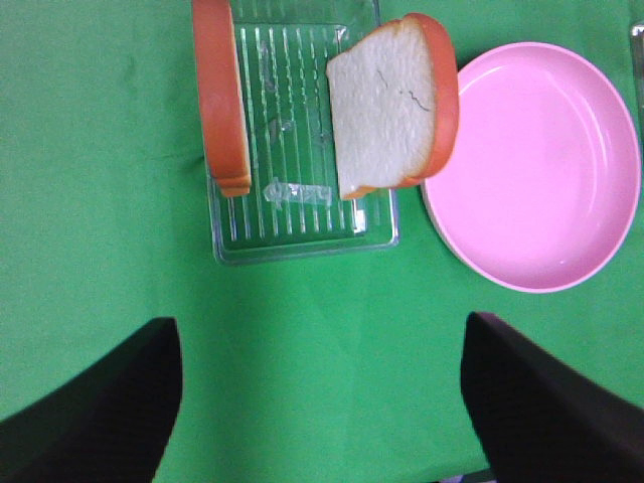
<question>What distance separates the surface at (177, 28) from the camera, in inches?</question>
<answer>roughly 14.7 inches</answer>
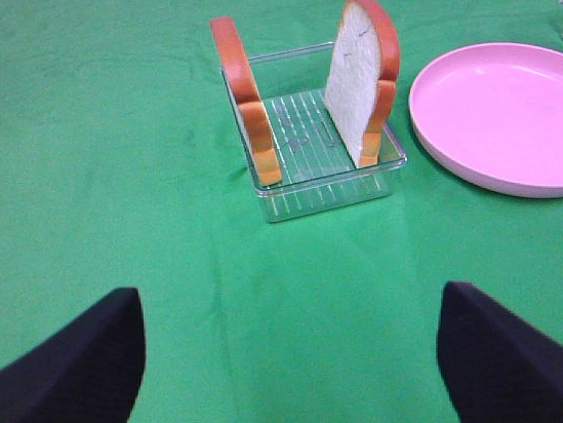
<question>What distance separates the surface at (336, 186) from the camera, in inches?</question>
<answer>roughly 18.2 inches</answer>
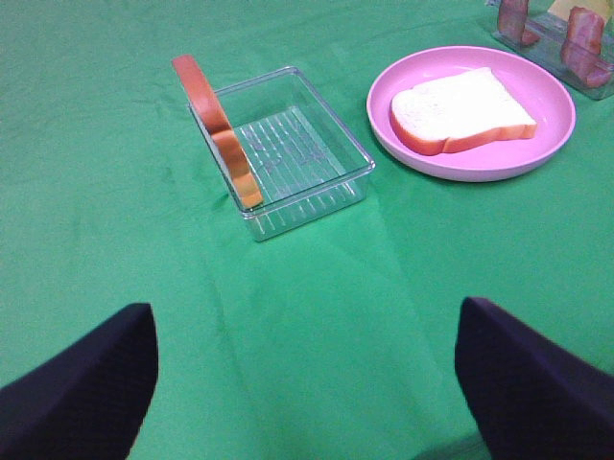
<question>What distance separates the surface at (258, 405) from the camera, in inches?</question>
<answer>roughly 13.7 inches</answer>
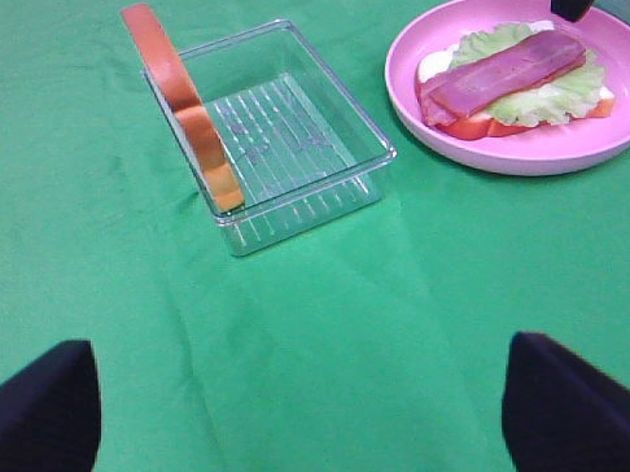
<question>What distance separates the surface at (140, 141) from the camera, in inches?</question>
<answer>roughly 20.8 inches</answer>
